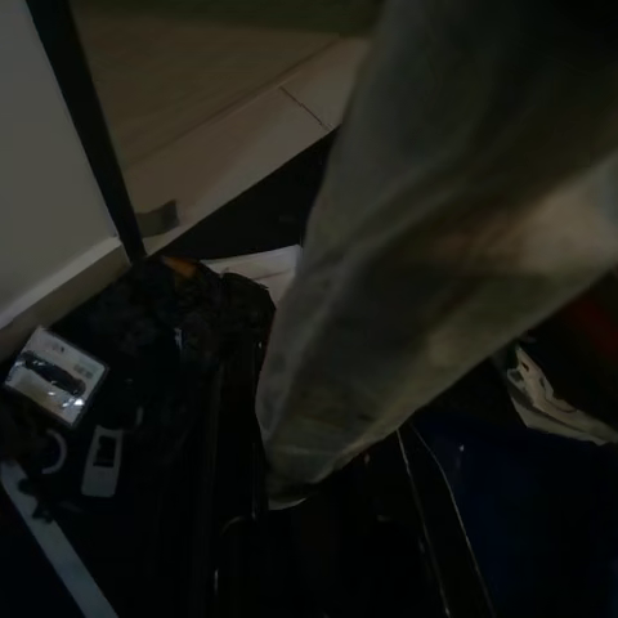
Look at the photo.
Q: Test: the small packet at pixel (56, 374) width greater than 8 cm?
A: yes
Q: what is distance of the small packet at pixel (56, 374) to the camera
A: 712 mm
